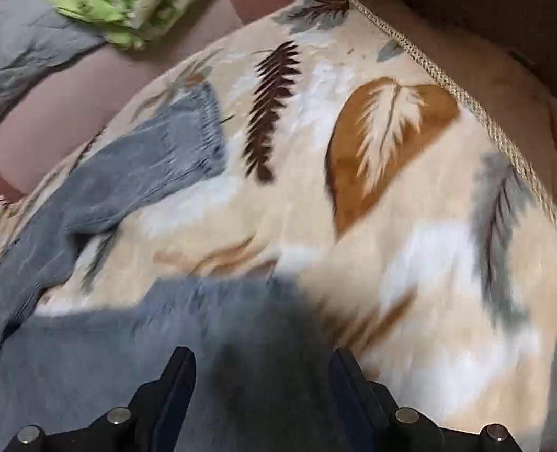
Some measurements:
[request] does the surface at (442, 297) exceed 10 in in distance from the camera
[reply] no
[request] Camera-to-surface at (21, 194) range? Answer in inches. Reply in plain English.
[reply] Maybe 22.9 in.
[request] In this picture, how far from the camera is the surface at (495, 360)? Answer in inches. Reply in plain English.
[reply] 5.1 in or so.
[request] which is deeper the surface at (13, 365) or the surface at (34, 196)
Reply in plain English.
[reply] The surface at (34, 196) is the more distant one.
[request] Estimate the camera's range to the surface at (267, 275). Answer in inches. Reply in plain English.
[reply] It's 8.4 in away.
